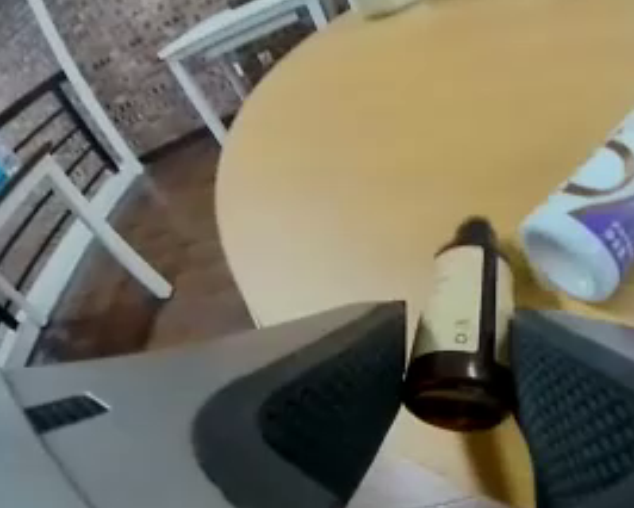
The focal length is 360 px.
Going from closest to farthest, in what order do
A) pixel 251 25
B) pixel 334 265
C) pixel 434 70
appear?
pixel 334 265 → pixel 434 70 → pixel 251 25

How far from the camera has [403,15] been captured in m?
0.443

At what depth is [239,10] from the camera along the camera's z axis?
1621 millimetres

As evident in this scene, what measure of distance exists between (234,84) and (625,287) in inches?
97.69

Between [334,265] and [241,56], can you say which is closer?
[334,265]

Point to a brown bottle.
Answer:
[458,299]

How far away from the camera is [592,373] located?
6.9 centimetres

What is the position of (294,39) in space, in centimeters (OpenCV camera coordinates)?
(-23.8, -137.9, 220.2)

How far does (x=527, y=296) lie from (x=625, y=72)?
0.603 ft

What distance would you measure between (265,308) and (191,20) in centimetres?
266.7

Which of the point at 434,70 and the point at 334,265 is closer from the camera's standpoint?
the point at 334,265

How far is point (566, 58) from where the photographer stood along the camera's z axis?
201 mm

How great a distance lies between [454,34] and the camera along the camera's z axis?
320 mm

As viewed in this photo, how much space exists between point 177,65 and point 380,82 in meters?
1.723

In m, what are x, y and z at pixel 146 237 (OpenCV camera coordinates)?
(-0.993, -0.055, 2.236)

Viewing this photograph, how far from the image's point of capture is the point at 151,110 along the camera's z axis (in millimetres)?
2779

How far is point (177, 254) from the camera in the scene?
6.317ft

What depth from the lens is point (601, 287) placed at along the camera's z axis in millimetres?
97
